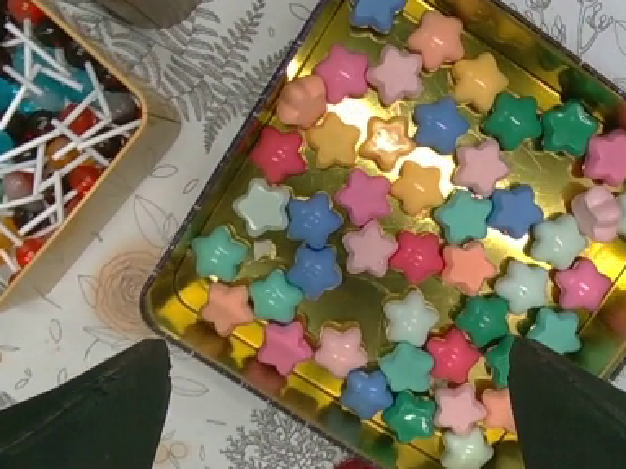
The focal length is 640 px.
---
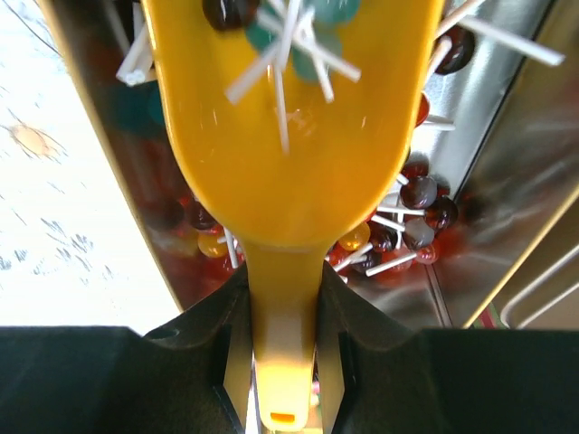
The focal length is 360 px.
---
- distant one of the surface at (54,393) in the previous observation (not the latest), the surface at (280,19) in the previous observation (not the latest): surface at (280,19) in the previous observation (not the latest)
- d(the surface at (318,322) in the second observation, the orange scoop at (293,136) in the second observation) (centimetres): 5.6
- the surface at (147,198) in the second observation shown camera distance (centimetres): 11.5
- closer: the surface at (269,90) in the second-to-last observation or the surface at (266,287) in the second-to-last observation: surface at (269,90) in the second-to-last observation
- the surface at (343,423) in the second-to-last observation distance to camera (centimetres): 26.8
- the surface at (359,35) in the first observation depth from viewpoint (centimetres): 27.5
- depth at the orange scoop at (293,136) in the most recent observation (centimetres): 10.3
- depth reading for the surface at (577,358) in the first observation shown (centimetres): 26.9
